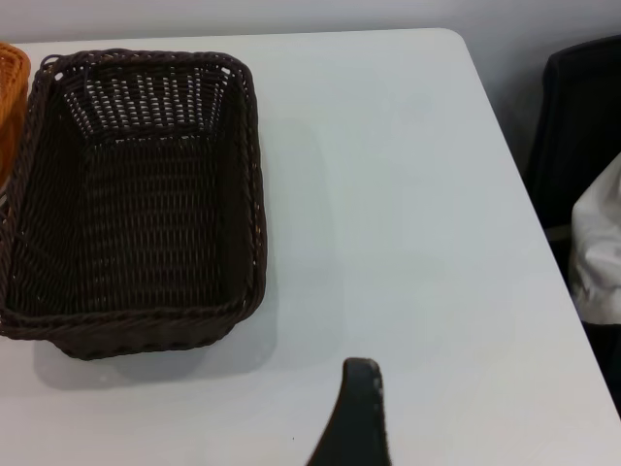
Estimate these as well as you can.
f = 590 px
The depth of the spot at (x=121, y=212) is 56.4 cm.
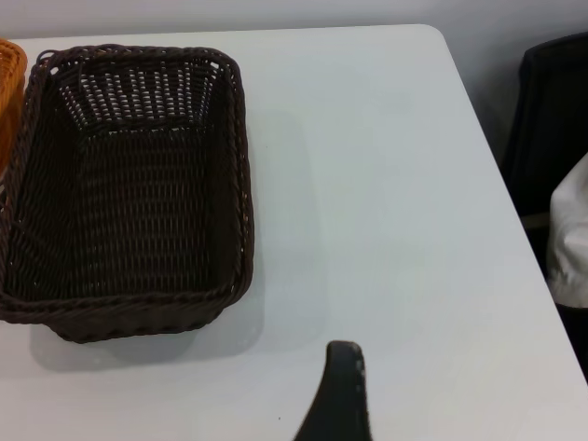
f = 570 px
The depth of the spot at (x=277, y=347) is 48.7 cm.
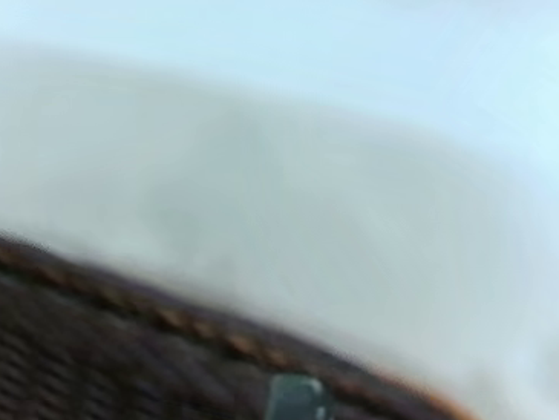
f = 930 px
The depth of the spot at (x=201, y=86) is 44.2 cm.
